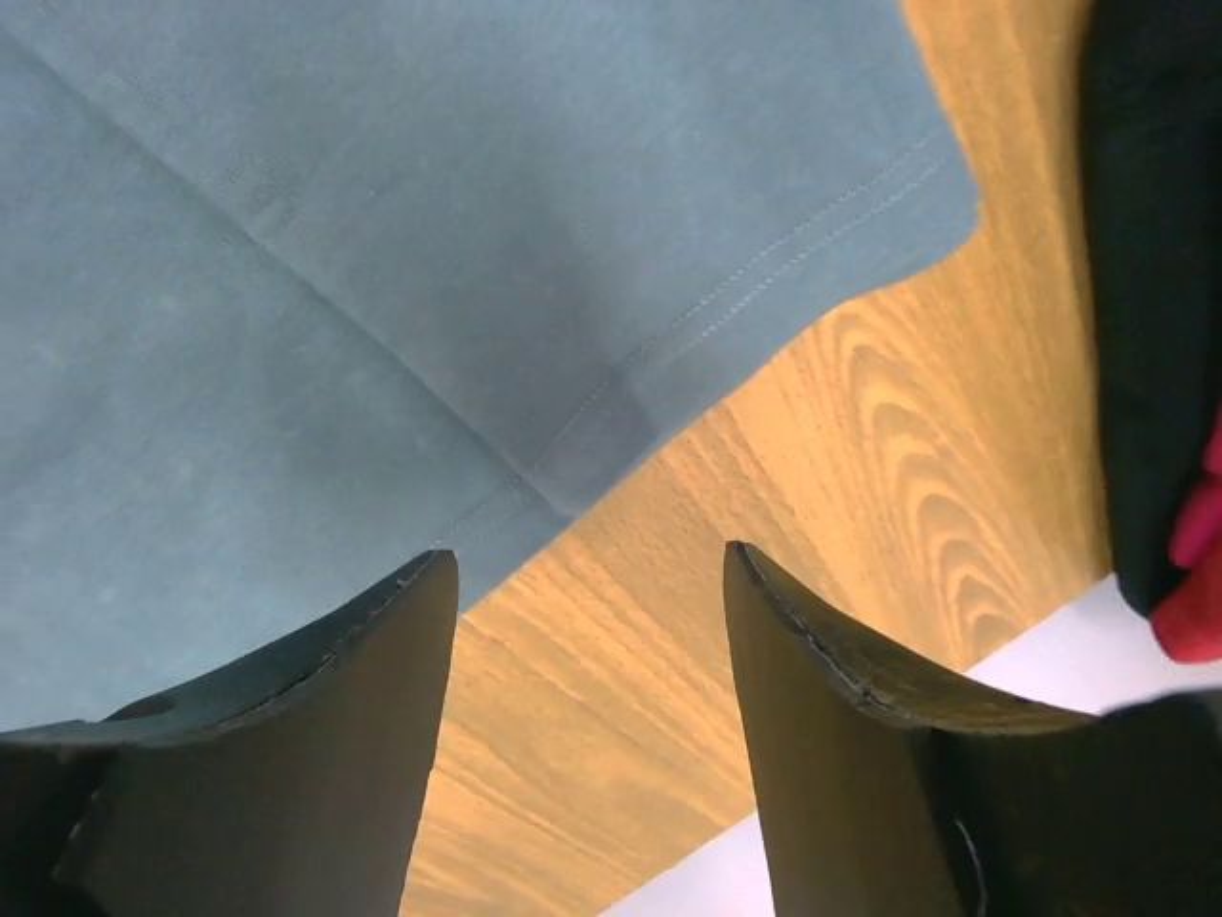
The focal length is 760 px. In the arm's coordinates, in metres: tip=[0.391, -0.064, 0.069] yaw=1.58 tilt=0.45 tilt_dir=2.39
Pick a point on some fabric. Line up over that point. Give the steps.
Fabric: pixel (371, 277)
Where the gripper would land: (539, 460)
Error right in the image ≈ -0.031 m
Error up in the image ≈ 0.049 m
Image right, in the arm's axes = (cos(yaw), sin(yaw)) = (cos(1.58), sin(1.58)) = (-0.009, 1.000)
Image up, in the arm's axes = (-sin(yaw), cos(yaw)) = (-1.000, -0.009)
Move = error right × image right + error up × image up = -0.031 × (-0.009, 1.000) + 0.049 × (-1.000, -0.009) = (-0.049, -0.031) m
New position = tip + move = (0.391, -0.064) + (-0.049, -0.031) = (0.342, -0.095) m
Distance to move = √((-0.049)² + (-0.031)²) = 0.058 m
Lined up to begin with (within 0.02 m)? 0.058 ≥ 0.02, so no
